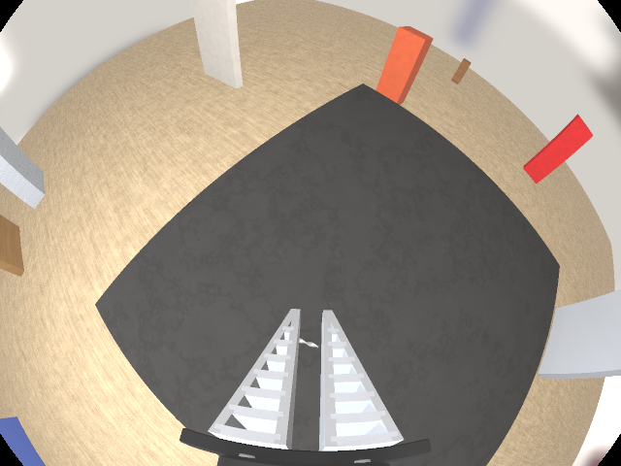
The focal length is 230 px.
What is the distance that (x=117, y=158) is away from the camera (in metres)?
1.160

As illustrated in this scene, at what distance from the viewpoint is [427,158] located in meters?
0.537

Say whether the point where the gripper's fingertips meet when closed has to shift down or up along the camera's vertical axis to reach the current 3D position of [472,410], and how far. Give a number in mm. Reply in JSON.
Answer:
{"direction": "down", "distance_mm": 346}

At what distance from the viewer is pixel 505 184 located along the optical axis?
143.9 cm

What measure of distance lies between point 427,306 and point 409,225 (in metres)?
0.170

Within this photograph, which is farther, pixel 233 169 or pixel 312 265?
pixel 233 169

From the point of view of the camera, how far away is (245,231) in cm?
41.2

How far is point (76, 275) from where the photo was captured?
2.767ft

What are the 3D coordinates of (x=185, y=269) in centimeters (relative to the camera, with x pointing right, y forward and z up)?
(-22.7, 37.3, -6.6)

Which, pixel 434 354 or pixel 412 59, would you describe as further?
pixel 412 59

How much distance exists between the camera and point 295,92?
1.508 metres

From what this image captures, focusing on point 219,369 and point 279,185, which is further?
point 279,185

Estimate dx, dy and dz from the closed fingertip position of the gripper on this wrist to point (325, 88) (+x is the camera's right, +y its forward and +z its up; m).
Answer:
(0.118, 1.457, 1.176)

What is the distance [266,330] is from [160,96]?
208.8cm

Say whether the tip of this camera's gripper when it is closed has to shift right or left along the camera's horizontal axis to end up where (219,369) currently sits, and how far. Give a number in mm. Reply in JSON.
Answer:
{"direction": "left", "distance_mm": 152}

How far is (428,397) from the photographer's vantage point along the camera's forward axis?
0.321 meters

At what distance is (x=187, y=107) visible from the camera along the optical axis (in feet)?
4.514

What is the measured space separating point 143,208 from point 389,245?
1.268 m

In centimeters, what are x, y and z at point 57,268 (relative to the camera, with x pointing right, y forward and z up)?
(-164.5, 82.5, -23.1)

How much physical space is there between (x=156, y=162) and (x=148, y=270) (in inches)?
45.53

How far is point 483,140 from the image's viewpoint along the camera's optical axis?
162.8 cm

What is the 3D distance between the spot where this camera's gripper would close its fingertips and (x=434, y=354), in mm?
393

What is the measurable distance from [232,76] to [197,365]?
5.905 feet

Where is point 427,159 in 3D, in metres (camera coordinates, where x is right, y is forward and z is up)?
(0.311, 0.536, 0.195)

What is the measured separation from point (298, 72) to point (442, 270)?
76.15 inches

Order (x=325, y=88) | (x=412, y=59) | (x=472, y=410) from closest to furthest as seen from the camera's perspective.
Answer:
(x=472, y=410), (x=412, y=59), (x=325, y=88)

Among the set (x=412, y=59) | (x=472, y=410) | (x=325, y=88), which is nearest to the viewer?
(x=472, y=410)
